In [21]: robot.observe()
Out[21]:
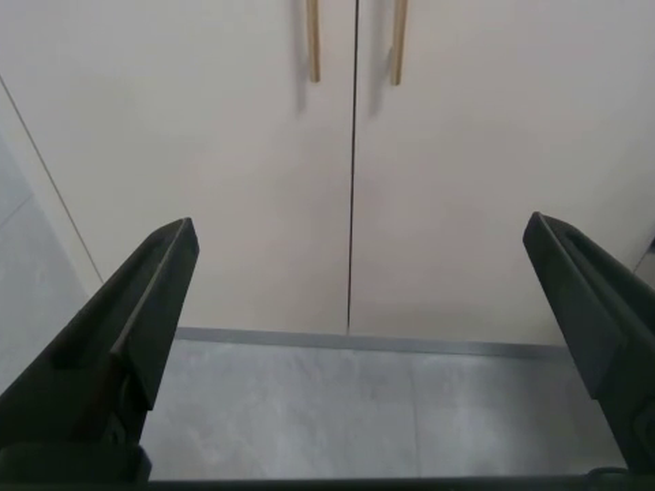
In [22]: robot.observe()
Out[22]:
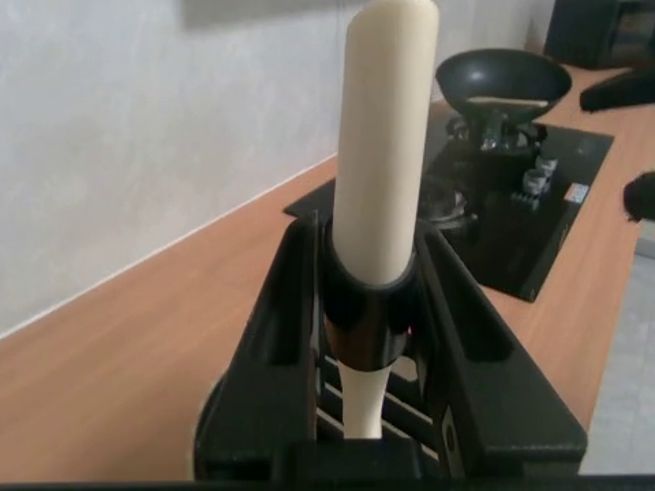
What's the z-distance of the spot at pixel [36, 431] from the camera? 41.5 cm
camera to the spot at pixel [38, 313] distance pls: 55.7 cm
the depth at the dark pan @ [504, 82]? 92.6 cm
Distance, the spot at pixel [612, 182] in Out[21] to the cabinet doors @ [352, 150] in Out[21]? 31.8 cm
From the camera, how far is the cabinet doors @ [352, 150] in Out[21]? 54.0 cm
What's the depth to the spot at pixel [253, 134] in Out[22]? 70.1 cm
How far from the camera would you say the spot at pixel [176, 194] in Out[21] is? 60.3 cm
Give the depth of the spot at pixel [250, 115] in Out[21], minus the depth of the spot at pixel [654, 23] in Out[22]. -77.2 cm
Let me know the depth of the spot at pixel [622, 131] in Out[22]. 95.5 cm
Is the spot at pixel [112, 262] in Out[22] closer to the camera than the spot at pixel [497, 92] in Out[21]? Nope
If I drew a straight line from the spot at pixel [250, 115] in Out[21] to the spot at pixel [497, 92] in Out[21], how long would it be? 27.3 cm
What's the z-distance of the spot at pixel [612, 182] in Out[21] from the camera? 53.5 cm
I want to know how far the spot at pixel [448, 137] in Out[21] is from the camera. 51.4 cm
